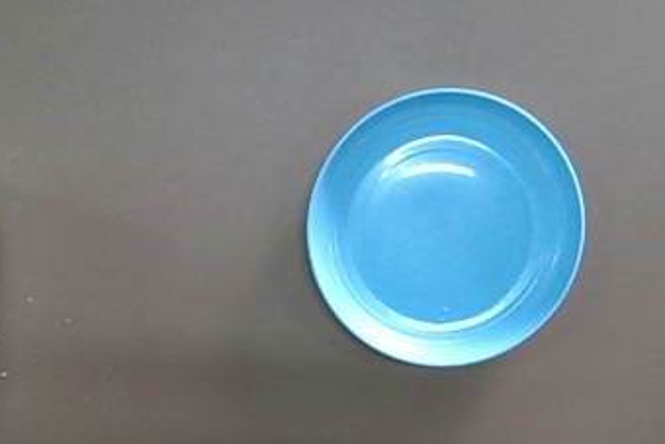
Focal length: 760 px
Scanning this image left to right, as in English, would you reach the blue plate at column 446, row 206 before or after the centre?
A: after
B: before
A
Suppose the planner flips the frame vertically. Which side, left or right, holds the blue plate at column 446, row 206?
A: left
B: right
B
